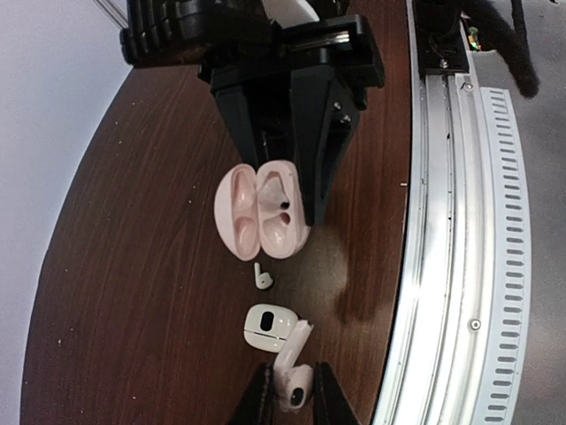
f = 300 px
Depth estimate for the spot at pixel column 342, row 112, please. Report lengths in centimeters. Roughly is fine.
15 cm
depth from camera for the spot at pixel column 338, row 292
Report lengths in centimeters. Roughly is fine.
28 cm
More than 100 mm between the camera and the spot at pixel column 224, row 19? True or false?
false
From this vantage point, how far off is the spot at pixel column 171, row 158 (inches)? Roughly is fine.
17 in
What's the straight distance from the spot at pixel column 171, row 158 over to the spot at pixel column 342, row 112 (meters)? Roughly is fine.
0.37 m
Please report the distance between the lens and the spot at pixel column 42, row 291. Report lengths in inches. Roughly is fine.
19 in
